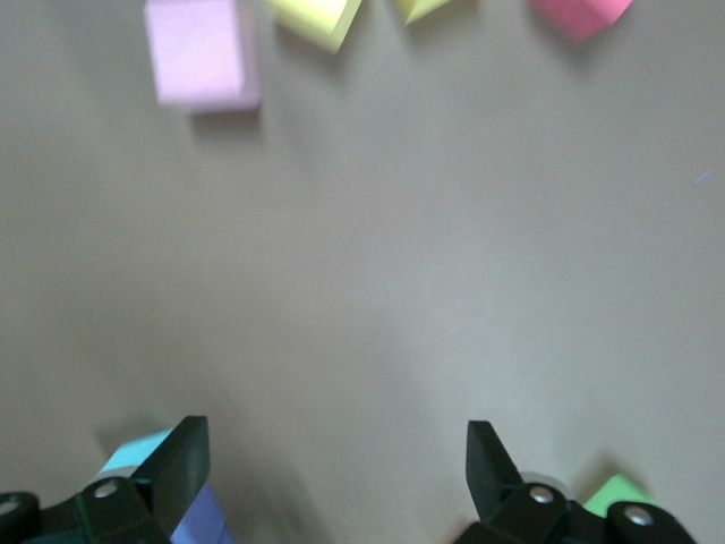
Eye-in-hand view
**Suppose the cube near [199, 39] gets towed away from the yellow block near [323, 22]. Which side of the cube near [199, 39] is at the back, right or left?**
right

**Facing the camera, which way do I nudge the yellow block near [323, 22] so it gets nearer the cube near [199, 39], my right or left?**
right

